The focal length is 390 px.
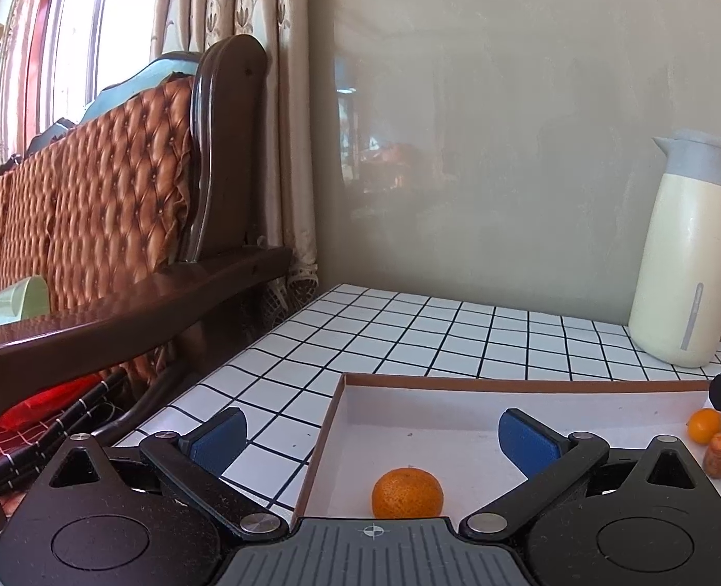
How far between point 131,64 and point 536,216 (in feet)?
3.81

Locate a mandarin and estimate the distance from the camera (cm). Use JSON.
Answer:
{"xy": [408, 493], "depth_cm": 18.3}

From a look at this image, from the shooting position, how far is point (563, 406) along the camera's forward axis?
0.839 ft

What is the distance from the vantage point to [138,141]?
50.7cm

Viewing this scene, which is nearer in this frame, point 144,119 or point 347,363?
point 347,363

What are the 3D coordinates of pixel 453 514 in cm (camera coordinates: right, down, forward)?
(5.5, 13.1, 20.0)

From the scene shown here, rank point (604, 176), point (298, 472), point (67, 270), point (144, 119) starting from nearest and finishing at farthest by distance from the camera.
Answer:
point (298, 472) < point (604, 176) < point (144, 119) < point (67, 270)

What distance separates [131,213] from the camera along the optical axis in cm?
50.9

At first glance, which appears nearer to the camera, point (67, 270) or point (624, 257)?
point (624, 257)

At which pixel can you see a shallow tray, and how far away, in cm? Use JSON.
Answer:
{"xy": [479, 386], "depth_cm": 26.3}

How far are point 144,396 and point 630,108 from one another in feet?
2.47

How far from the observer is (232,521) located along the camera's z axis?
59 millimetres

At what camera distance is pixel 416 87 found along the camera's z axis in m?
0.52

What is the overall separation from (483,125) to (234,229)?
38.8 centimetres

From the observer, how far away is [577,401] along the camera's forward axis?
0.25m

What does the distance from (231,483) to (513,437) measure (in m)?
0.20

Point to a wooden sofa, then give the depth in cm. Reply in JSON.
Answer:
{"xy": [116, 209], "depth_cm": 52.6}

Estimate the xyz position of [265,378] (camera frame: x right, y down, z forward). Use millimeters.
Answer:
(-91, 81, 356)

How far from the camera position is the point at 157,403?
428 mm

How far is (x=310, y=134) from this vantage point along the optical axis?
0.60 m
